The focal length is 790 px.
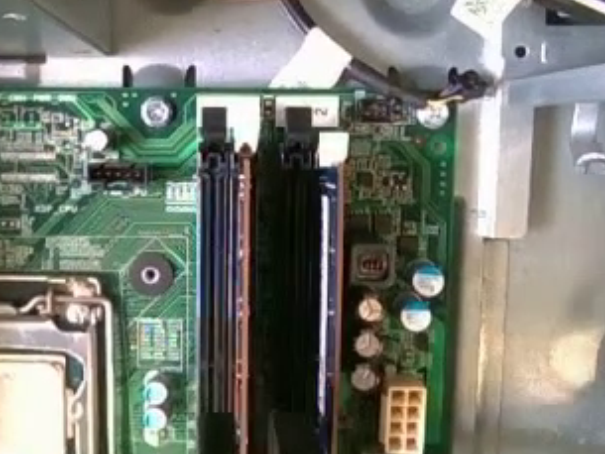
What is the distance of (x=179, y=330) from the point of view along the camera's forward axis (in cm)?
21.1

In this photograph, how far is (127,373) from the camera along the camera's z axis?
0.212m

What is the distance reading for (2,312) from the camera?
0.664ft

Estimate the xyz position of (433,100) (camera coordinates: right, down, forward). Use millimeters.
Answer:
(33, -32, 207)

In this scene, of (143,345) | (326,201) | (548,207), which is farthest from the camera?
(548,207)

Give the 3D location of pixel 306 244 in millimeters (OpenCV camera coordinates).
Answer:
(1, 4, 194)

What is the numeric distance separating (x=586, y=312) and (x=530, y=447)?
0.143 ft

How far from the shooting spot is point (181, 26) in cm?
21.1

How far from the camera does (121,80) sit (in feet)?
0.691

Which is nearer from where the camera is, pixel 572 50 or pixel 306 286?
pixel 306 286

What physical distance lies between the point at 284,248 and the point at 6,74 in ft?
0.289

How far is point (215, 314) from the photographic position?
0.642ft

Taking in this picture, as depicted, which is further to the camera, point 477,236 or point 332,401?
point 477,236

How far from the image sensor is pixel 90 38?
17.6 cm

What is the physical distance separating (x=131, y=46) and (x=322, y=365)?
0.099 m

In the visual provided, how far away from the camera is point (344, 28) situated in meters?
0.216

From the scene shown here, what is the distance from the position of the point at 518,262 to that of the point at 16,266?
142mm

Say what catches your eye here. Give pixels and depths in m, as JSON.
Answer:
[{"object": "green motherboard", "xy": [54, 193], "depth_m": 0.203}, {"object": "silver processor socket", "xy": [16, 411], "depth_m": 0.204}]
